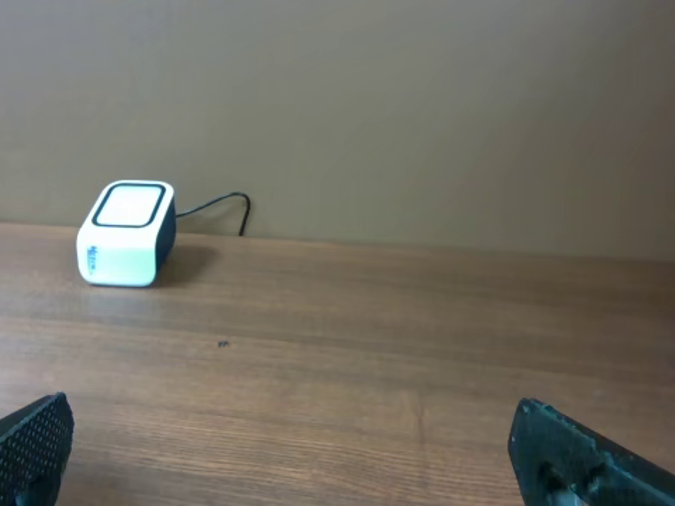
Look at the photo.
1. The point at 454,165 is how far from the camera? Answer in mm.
around 590 mm
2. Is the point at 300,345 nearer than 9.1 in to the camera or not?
nope
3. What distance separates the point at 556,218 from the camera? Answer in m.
around 0.620 m
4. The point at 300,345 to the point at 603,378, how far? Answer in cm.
around 26.4 cm
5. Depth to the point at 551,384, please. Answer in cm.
around 40.0 cm
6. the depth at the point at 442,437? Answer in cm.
around 33.7 cm
